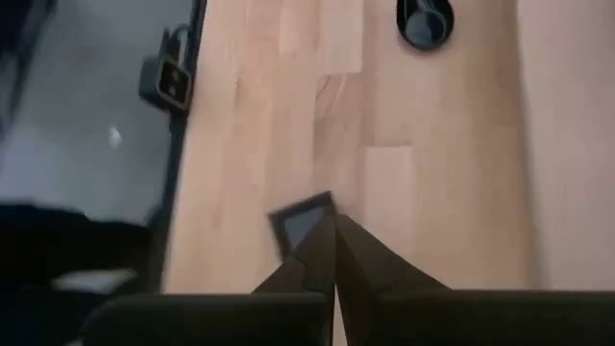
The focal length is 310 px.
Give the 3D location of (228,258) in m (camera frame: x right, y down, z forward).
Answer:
(-0.074, 0.080, 0.300)

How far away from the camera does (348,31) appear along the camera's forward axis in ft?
1.058

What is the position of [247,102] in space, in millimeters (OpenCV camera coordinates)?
(-62, -79, 336)

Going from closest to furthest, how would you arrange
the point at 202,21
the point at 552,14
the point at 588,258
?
1. the point at 588,258
2. the point at 552,14
3. the point at 202,21

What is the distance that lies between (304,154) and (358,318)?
0.237 m

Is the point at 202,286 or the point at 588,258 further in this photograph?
the point at 202,286

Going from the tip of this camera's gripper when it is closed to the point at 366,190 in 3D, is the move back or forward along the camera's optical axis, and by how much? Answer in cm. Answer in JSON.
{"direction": "forward", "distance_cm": 17.1}

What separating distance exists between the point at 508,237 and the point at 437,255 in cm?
5.5

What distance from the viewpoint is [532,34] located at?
272 millimetres

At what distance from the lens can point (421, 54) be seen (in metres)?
0.295

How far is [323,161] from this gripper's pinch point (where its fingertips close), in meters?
0.191

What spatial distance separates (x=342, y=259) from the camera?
0.085 meters

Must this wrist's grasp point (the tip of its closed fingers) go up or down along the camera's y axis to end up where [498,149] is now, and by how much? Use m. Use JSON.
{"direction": "up", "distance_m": 0.040}

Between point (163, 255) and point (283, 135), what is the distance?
0.175 meters

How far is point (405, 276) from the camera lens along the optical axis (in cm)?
6.4

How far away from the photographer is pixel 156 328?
35mm

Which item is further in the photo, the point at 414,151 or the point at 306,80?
the point at 306,80

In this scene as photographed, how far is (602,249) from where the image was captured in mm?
224

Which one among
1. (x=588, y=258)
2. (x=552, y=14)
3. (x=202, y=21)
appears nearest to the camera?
(x=588, y=258)

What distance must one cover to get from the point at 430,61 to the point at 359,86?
0.068m

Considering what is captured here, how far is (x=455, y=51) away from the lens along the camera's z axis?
28.7 cm

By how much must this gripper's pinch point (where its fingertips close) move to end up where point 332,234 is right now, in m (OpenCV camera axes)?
(-0.003, -0.002, -0.023)

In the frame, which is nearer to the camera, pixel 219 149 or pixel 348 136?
pixel 348 136

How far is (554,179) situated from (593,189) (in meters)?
0.025

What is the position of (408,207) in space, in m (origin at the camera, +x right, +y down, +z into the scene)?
(0.089, 0.027, 0.267)

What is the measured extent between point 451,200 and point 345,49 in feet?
0.593

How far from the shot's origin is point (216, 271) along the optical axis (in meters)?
0.300
